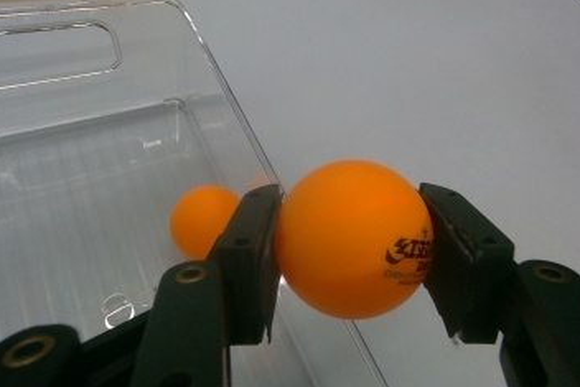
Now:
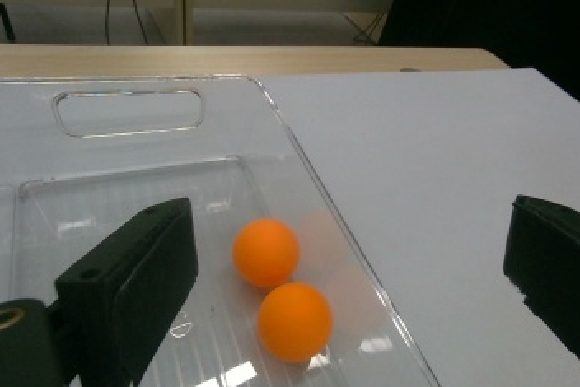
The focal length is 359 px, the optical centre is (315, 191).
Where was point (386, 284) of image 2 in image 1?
hidden
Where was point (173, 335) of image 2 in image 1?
[110, 322]
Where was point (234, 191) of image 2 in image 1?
[177, 143]
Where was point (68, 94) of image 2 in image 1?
out of view
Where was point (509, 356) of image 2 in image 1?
hidden
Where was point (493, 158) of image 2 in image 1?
[480, 78]
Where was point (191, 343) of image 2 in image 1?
hidden
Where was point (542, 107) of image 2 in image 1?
[541, 10]
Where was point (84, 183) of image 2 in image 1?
out of view
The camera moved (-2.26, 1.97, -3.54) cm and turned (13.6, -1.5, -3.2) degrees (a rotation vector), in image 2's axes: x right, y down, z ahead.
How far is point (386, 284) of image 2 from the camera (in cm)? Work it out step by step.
In image 1: hidden, so can't triangulate
Estimated depth ≈ 25.2 cm
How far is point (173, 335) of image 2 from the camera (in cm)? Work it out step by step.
In image 1: (110, 322)
Lens distortion: small
Without the rotation = (110, 322) rotated by (-13.6, 1.5, 3.2) degrees = (88, 413)
Parallax in x = 88 − 173 = -85 px
Pixels from centre = 88 − 315 = -227 px
Depth = (focal length × move right − pixels from centre × move ahead) ÷ parallax = (359 × (-2.26) − (-227) × (-3.54)) ÷ (-85) = (-811.34 − 803.58) ÷ (-85) = -1614.92 ÷ (-85) = 19.0 cm
